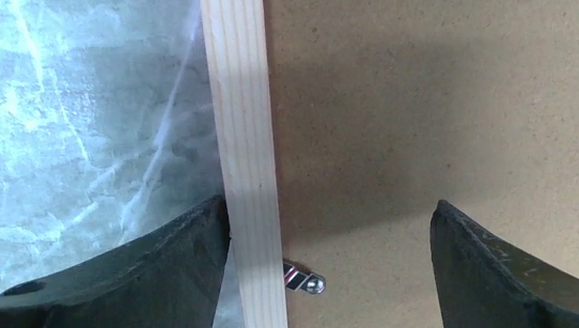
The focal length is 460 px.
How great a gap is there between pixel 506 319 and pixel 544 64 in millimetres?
111

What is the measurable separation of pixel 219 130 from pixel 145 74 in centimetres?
2.5

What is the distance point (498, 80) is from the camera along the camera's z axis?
5.90 inches

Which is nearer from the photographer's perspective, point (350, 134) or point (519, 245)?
point (350, 134)

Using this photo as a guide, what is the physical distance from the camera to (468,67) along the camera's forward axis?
5.74 inches

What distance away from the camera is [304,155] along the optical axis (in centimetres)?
14.9

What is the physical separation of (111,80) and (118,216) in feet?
0.145

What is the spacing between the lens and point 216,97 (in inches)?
5.16

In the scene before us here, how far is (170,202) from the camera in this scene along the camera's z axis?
153 millimetres

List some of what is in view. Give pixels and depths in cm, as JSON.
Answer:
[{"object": "board", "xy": [540, 53], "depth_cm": 14.8}, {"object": "small metal clip", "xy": [306, 280], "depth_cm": 17.0}]

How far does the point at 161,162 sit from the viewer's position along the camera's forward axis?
14.6 centimetres

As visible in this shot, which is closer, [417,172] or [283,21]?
[283,21]

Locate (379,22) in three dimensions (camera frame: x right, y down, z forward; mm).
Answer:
(27, -42, 135)

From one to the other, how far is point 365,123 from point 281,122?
2.8 cm

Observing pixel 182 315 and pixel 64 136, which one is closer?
pixel 182 315

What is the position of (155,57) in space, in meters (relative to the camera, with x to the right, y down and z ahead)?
(-0.036, -0.029, 0.131)

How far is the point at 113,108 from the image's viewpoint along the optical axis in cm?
13.6

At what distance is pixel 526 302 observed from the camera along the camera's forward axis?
6.7 centimetres
